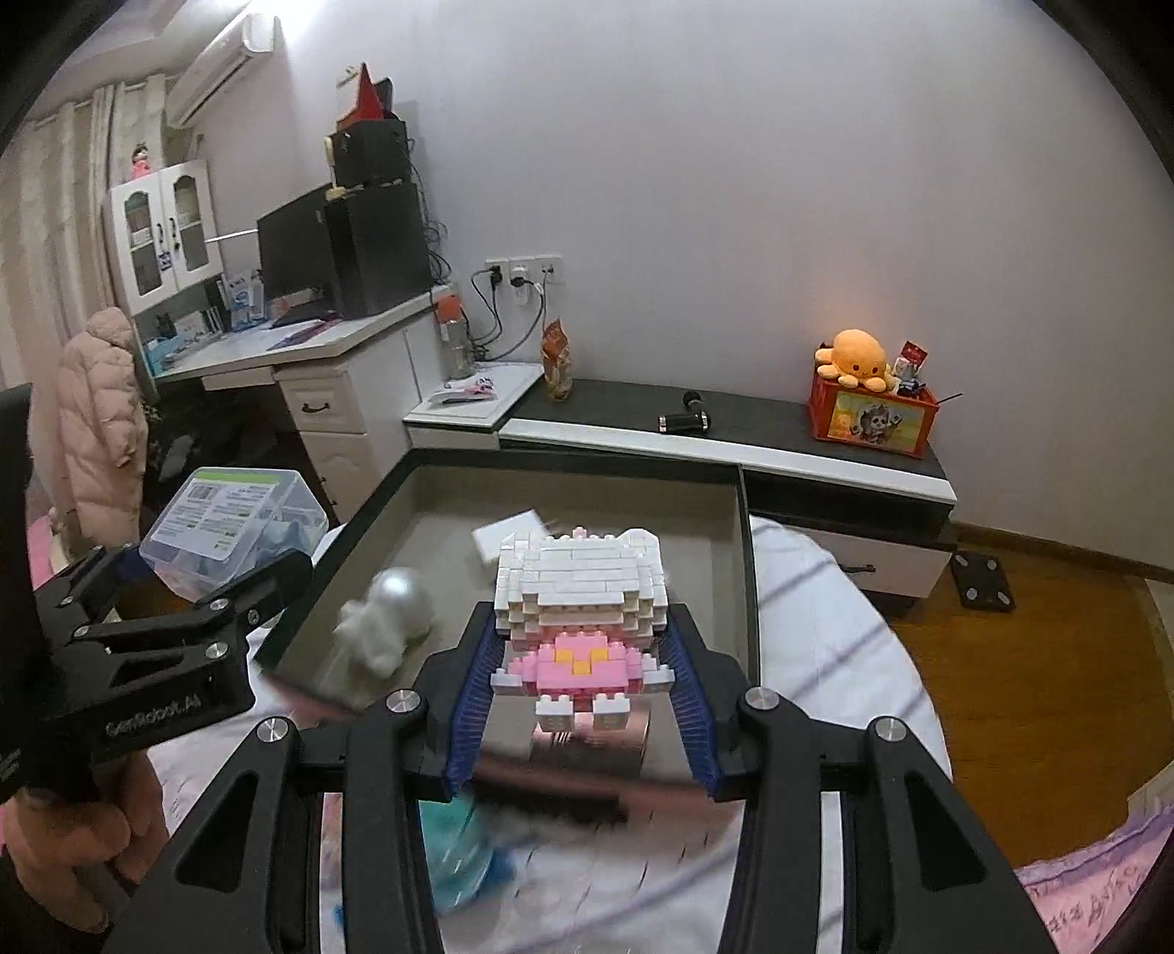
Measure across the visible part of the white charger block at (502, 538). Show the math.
Real size ≈ 5.4 cm
Endpoints: (479, 554), (538, 516)
Apparent size = √((538 - 479)² + (554 - 516)²) = 70 px
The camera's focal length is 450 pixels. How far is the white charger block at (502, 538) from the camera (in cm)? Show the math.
Distance from the camera = focal length · real size / apparent size = 450 · 5.4 / 70 = 34.7 cm
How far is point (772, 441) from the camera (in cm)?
102.9
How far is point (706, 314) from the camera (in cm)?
114.0
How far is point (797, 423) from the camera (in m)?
1.09
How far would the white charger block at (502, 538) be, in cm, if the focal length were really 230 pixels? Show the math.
Distance from the camera = focal length · real size / apparent size = 230 · 5.4 / 70 = 17.7 cm
